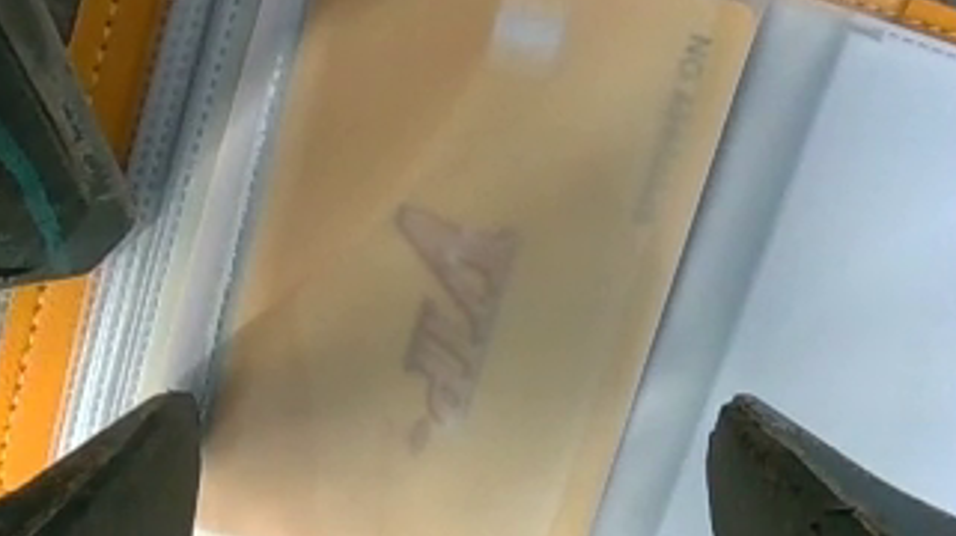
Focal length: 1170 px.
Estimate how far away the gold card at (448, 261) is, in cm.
15.8
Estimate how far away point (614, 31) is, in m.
0.15
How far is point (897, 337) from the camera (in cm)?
16.9
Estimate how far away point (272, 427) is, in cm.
15.7
